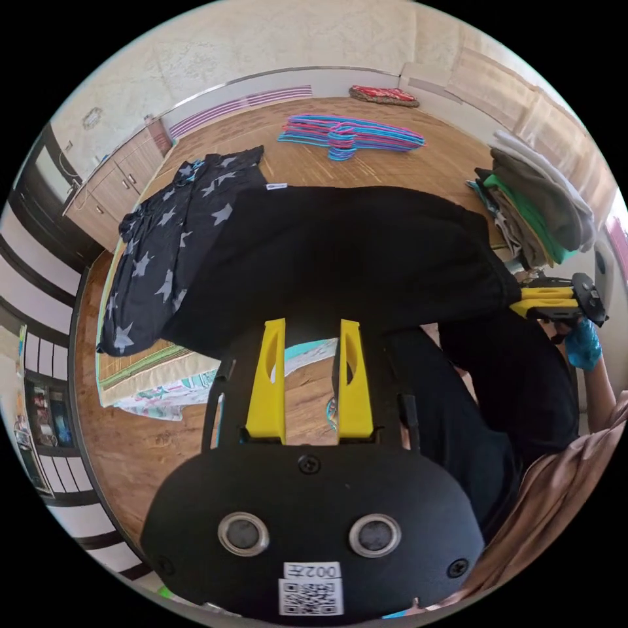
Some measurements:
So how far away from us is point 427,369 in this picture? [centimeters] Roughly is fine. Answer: 20
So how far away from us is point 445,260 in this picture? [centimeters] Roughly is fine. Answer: 25
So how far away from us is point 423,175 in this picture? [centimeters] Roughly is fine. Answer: 41
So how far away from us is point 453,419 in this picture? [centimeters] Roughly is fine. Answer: 16
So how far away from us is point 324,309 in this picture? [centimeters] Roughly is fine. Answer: 26
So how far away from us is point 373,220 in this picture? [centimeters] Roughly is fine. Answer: 28
